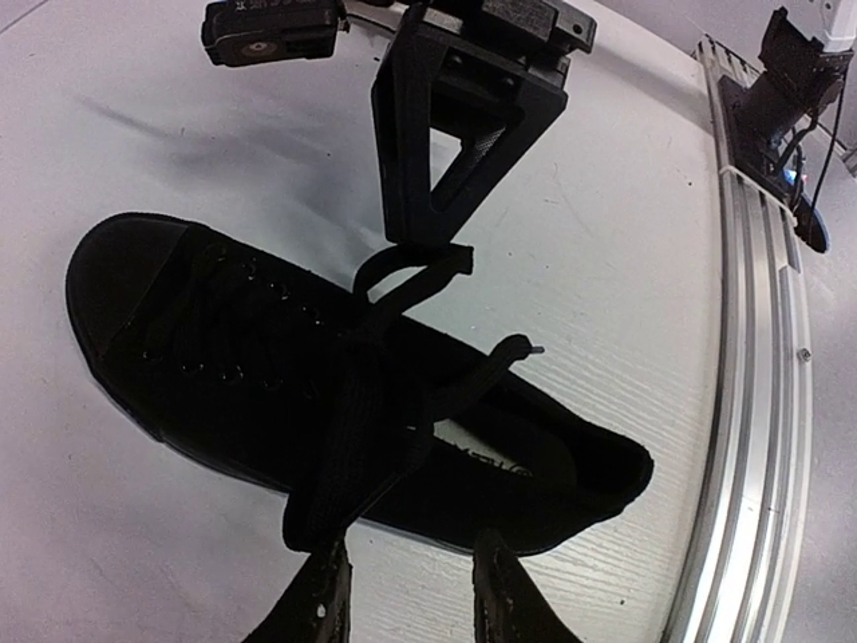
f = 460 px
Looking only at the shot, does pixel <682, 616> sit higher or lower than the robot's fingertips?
In the shot, pixel <682, 616> appears lower than the robot's fingertips.
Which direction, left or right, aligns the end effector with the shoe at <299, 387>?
Looks like left.
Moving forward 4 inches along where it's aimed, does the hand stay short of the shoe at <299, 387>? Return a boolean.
false
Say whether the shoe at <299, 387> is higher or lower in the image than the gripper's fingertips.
In the image, the shoe at <299, 387> appears higher than the gripper's fingertips.
